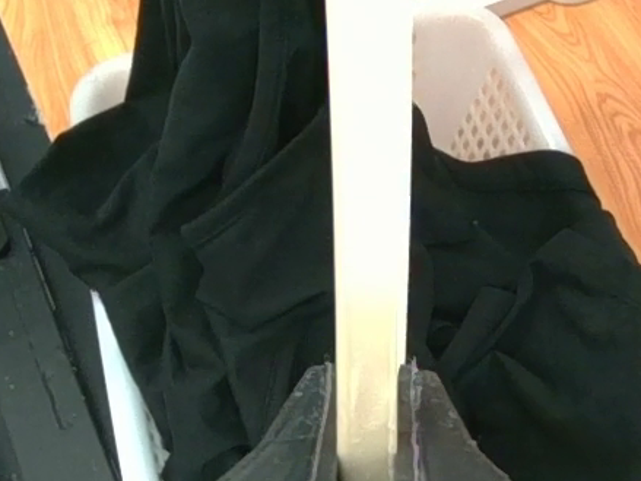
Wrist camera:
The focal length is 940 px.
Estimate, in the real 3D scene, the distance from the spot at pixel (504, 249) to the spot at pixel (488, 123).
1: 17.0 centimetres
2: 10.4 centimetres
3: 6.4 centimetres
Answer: 2: 10.4 centimetres
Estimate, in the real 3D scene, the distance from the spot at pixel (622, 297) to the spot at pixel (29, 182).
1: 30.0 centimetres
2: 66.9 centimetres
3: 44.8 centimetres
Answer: 1: 30.0 centimetres
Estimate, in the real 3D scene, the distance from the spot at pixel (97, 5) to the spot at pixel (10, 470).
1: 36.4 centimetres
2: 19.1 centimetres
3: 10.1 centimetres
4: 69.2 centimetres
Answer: 1: 36.4 centimetres
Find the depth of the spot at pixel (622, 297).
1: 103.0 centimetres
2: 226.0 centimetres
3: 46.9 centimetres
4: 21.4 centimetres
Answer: 3: 46.9 centimetres
